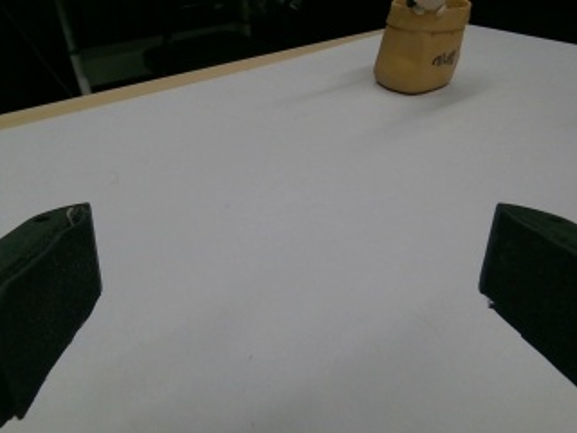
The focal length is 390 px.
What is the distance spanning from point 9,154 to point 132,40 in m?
1.426

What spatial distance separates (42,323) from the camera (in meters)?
0.066

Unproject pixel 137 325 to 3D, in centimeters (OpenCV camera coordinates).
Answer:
(-7.2, 5.2, 18.3)

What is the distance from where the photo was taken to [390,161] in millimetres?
305

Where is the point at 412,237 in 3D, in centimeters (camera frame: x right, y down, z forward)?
(7.3, 1.2, 23.7)

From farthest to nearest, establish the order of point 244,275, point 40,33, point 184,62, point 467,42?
1. point 40,33
2. point 184,62
3. point 467,42
4. point 244,275

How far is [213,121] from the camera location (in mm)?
361

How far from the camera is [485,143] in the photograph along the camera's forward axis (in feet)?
1.074

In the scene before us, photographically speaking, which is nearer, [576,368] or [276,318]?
[576,368]

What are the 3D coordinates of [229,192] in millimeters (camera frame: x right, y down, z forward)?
(-41, -17, 271)

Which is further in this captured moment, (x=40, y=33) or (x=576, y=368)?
(x=40, y=33)

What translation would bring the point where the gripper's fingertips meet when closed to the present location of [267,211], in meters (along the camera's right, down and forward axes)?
(-0.016, -0.005, 0.142)

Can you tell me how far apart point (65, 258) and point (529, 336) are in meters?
0.095

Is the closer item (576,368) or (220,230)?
(576,368)

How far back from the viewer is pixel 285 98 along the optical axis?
1.326 ft

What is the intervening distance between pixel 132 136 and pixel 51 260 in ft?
0.967

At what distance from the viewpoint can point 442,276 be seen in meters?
0.212

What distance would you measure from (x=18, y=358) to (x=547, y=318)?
96mm

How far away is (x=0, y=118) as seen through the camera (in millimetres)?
416

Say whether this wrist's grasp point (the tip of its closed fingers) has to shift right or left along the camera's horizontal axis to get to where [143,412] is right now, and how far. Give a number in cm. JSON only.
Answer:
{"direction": "left", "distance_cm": 6.0}

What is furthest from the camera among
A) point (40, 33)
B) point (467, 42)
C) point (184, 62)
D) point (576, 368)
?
point (40, 33)

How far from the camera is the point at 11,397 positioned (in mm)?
59

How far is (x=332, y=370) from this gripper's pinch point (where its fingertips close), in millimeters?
86

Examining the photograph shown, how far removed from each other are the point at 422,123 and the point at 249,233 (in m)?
0.209

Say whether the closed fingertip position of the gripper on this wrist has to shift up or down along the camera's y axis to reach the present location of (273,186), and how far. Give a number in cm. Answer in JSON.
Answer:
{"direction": "up", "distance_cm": 2.3}

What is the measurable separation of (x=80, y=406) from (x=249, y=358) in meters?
0.071

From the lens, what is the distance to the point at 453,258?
0.730ft
